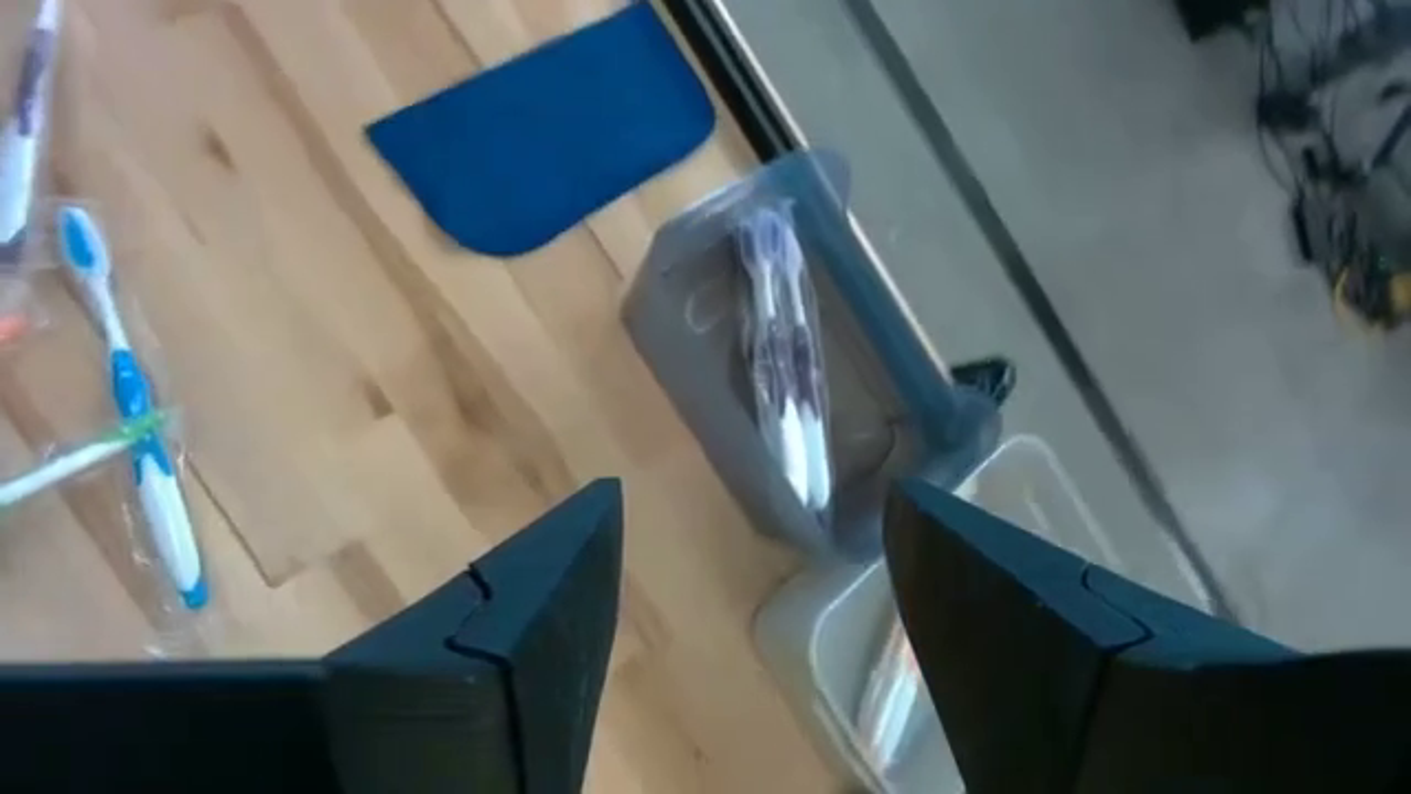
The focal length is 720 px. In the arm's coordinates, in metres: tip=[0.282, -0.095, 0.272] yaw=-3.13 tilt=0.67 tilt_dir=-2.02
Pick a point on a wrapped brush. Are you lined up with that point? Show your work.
Wrapped brush: pixel (777, 378)
Spot straight below the gripper: (541, 545)
Gap right in the picture ≈ 0.124 m
Gap up in the picture ≈ 0.094 m
Picture right, in the arm's axes = (cos(yaw), sin(yaw)) = (cos(-3.13), sin(-3.13)) = (-1.000, -0.012)
Picture up, in the arm's axes = (-sin(yaw), cos(yaw)) = (0.012, -1.000)
Move = gap right × picture right + gap up × picture up = 0.124 × (-1.000, -0.012) + 0.094 × (0.012, -1.000) = (-0.123, -0.095) m
New position = tip + move = (0.282, -0.095) + (-0.123, -0.095) = (0.159, -0.190) m
Length of the move = √((-0.123)² + (-0.095)²) = 0.155 m
Lined up (within 0.02 m)? 0.155 ≥ 0.02, so no
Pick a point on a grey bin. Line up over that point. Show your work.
Grey bin: pixel (699, 340)
Spot straight below the gripper: (541, 545)
Gap right in the picture ≈ 0.084 m
Gap up in the picture ≈ 0.117 m
Picture right, in the arm's axes = (cos(yaw), sin(yaw)) = (cos(-3.13), sin(-3.13)) = (-1.000, -0.012)
Picture up, in the arm's axes = (-sin(yaw), cos(yaw)) = (0.012, -1.000)
Move = gap right × picture right + gap up × picture up = 0.084 × (-1.000, -0.012) + 0.117 × (0.012, -1.000) = (-0.083, -0.118) m
New position = tip + move = (0.282, -0.095) + (-0.083, -0.118) = (0.199, -0.213) m
Length of the move = √((-0.083)² + (-0.118)²) = 0.144 m
Already lined up (within 0.02 m)? 0.144 ≥ 0.02, so no
